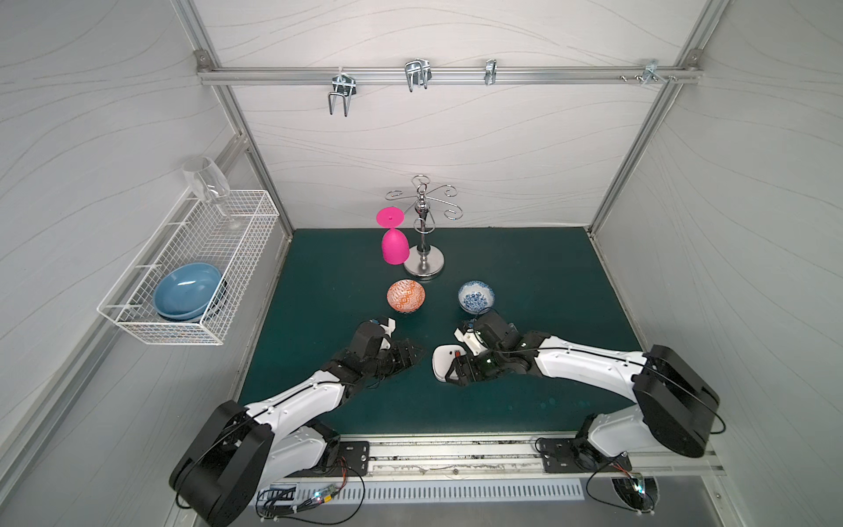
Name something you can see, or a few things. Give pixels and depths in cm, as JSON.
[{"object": "clear wine glass", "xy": [211, 187], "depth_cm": 70.8}, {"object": "blue ceramic bowl", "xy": [183, 290], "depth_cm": 62.6}, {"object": "small metal hook", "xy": [490, 73], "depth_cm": 79.7}, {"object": "metal loop hook", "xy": [418, 71], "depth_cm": 77.8}, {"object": "orange patterned bowl", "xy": [407, 295], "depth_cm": 102.3}, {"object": "aluminium top rail", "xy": [207, 75], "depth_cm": 77.6}]
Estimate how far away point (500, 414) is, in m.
0.851
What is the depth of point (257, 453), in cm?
41.3
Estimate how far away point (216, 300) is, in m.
0.583
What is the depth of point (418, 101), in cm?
90.0
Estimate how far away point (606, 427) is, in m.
0.605
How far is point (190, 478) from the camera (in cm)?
41.4
